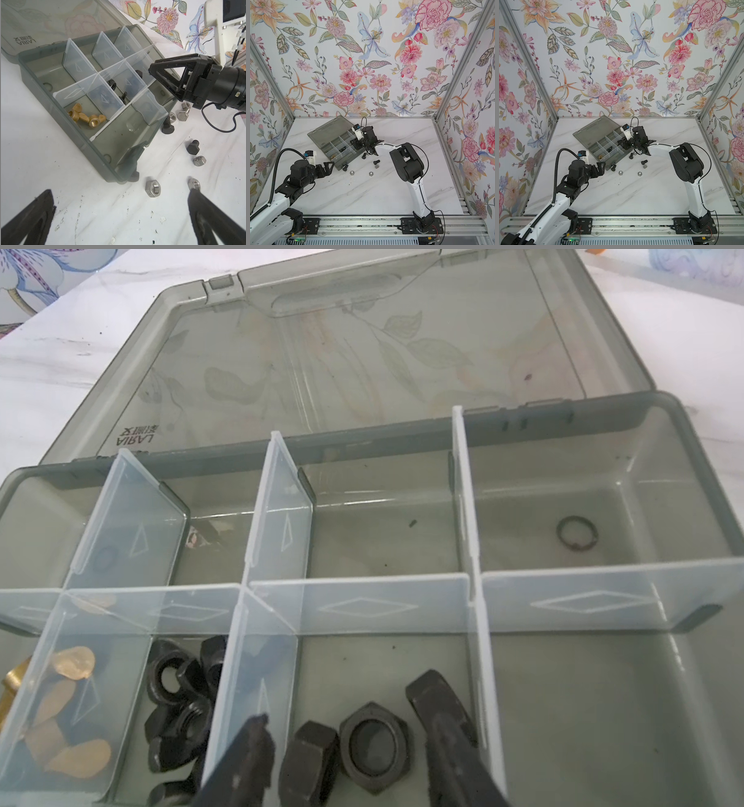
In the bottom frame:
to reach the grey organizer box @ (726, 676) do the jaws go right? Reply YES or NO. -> YES.
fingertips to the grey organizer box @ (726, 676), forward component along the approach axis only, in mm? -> 25 millimeters along the approach axis.
